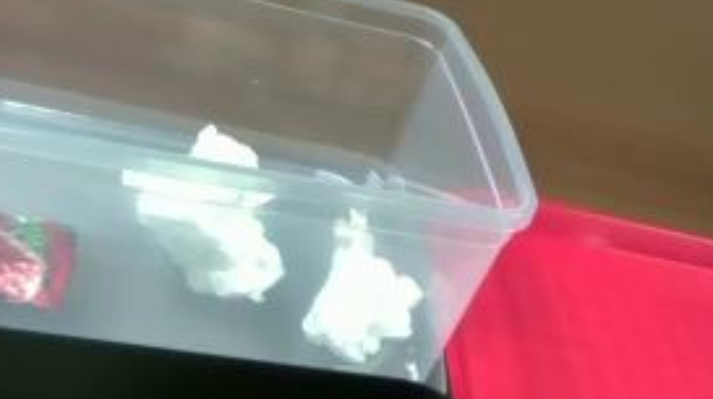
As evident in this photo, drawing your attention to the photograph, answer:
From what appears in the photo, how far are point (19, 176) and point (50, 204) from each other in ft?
0.047

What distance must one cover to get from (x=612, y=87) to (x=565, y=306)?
0.928 ft

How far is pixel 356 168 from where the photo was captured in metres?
0.462

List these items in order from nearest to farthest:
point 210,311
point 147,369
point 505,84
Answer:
point 147,369
point 210,311
point 505,84

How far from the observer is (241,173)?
0.261m

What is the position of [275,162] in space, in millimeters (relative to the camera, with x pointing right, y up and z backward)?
(-43, 20, -455)

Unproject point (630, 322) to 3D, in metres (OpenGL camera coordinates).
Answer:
(0.139, -0.062, -0.426)

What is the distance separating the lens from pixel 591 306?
42.8 cm

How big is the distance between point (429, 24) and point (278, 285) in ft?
0.574

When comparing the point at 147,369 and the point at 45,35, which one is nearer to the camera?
the point at 147,369

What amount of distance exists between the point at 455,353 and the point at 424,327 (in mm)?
44

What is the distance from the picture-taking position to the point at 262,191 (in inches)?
10.39

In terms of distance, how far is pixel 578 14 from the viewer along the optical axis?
0.613 m

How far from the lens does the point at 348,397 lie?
0.964ft

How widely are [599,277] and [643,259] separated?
4.4cm

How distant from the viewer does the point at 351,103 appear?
1.461 feet

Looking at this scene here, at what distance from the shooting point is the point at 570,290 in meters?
0.434

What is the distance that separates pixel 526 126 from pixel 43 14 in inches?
12.73

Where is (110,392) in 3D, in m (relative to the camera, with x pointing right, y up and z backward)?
(-0.079, -0.062, -0.282)

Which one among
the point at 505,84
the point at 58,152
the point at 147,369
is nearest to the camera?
the point at 58,152

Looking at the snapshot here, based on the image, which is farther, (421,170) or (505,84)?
(505,84)

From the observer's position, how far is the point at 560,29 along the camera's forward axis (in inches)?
24.37
